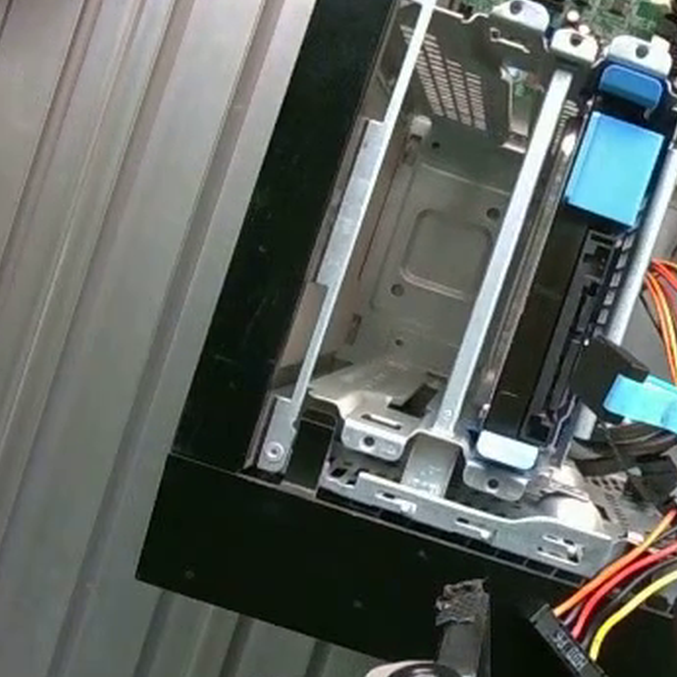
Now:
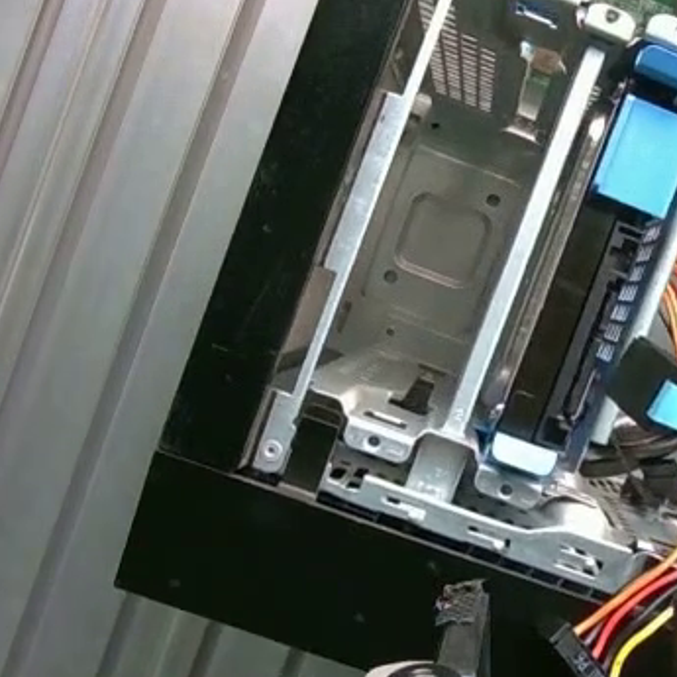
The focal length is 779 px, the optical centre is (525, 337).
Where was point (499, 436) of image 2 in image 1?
[485, 434]
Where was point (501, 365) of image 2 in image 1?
[486, 369]
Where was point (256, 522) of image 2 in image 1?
[261, 518]
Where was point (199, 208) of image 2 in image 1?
[216, 232]
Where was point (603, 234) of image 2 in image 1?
[576, 242]
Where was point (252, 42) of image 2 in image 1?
[261, 74]
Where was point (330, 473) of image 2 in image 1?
[330, 472]
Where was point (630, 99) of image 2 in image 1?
[596, 115]
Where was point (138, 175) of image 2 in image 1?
[159, 203]
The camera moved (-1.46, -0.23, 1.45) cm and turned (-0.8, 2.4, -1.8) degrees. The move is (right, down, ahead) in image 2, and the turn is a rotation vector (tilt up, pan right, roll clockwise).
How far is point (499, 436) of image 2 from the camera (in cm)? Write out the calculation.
In image 1: (485, 434)
Lens distortion: small
With the camera's turn undone = (485, 434) rotated by (0.8, -2.4, 1.8) degrees = (449, 421)
Parallax in x = 449 - 499 = -50 px
Pixels from centre = 449 - 525 = -76 px
Depth = (focal length * move right - pixels from centre * move ahead) / parallax = (779 * (-1.46) - (-76) * 1.45) / (-50) = (-1137.34 - (-110.2)) / (-50) = -1027.14 / (-50) = 20.5 cm
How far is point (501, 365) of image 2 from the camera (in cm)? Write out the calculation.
In image 1: (486, 369)
Lens distortion: small
With the camera's turn undone = (486, 369) rotated by (0.8, -2.4, 1.8) degrees = (452, 356)
Parallax in x = 452 - 501 = -49 px
Pixels from centre = 452 - 525 = -73 px
Depth = (focal length * move right - pixels from centre * move ahead) / parallax = (779 * (-1.46) - (-73) * 1.45) / (-49) = (-1137.34 - (-105.85)) / (-49) = -1031.49 / (-49) = 21.1 cm
